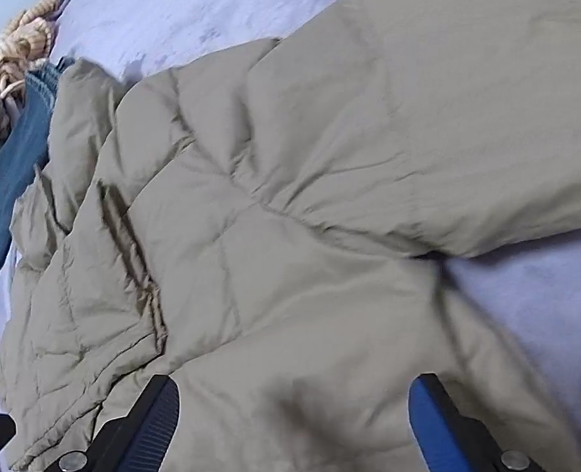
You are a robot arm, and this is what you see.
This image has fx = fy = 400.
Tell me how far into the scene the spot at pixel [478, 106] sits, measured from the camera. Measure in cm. 12.7
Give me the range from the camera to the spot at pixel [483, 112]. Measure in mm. 126
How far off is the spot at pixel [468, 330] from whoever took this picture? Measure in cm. 12.1
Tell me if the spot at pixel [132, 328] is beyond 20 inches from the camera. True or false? False
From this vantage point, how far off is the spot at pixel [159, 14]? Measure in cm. 42.9
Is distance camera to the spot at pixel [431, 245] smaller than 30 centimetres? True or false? True
